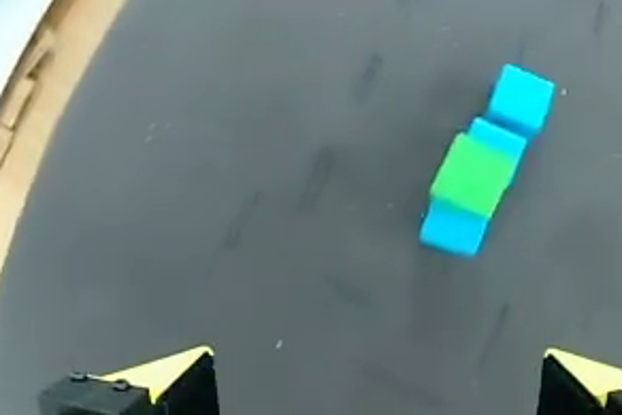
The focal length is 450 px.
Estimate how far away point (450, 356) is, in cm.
24.1
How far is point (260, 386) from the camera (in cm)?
24.6
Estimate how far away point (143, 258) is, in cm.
26.4
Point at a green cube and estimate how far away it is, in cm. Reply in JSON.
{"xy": [471, 181], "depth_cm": 19.7}
